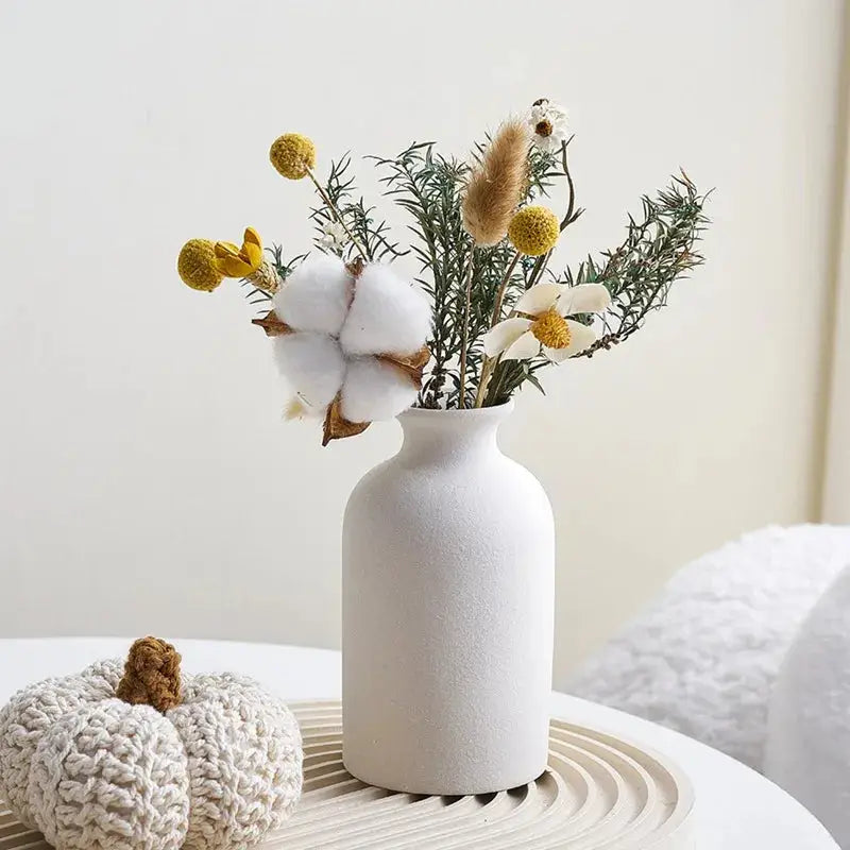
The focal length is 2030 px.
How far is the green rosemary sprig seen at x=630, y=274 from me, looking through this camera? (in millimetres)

911 mm

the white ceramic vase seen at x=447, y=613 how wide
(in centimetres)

9.3 cm

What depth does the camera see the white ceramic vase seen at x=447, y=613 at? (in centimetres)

89.1 cm

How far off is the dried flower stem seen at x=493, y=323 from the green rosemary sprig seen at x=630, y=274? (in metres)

0.069 m

